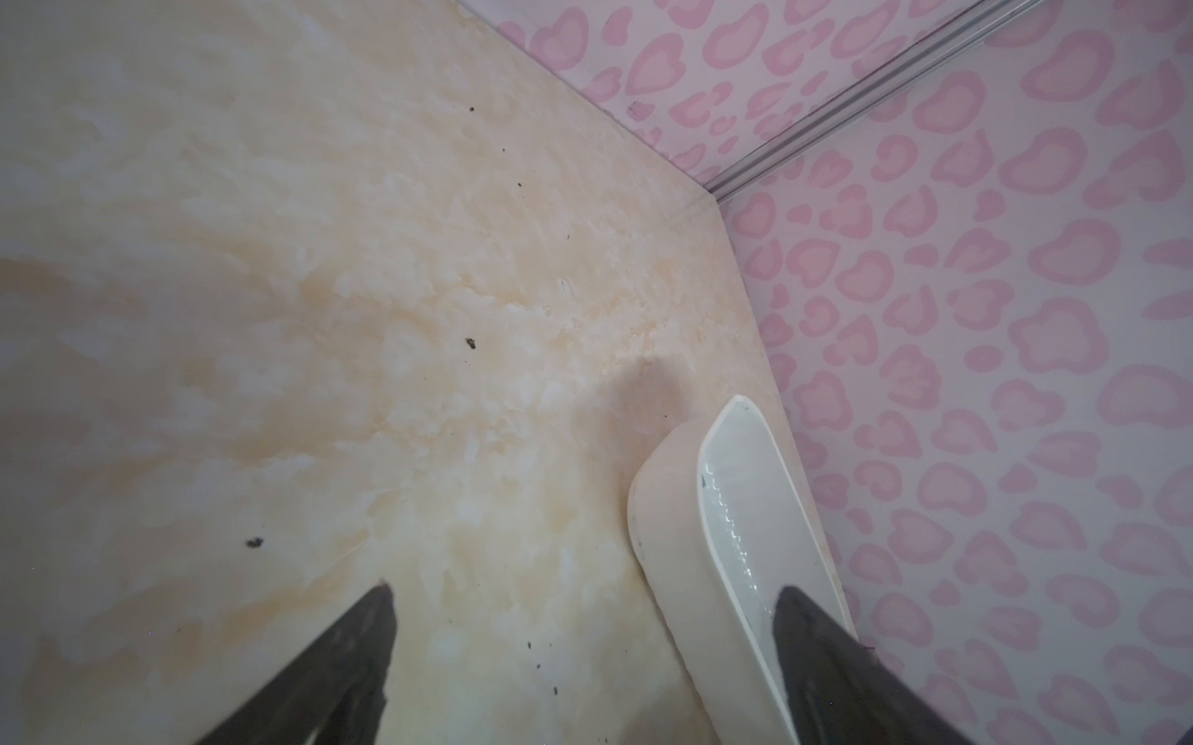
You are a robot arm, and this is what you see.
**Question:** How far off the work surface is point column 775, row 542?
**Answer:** About 0.035 metres.

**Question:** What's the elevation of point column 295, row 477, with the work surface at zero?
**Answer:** About 0.000 metres.

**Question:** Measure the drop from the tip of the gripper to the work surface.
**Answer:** About 0.107 metres.

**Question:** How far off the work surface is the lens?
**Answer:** About 0.181 metres.

